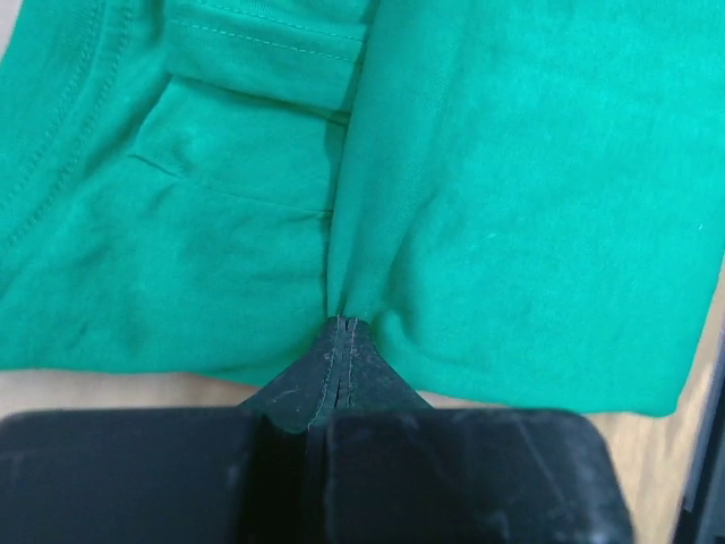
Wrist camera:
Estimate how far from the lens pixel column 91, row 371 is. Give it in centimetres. I'd say 13.6 cm.
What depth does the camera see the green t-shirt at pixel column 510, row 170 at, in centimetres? About 15.9 cm from the camera.
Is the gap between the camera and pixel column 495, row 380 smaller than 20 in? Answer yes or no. yes
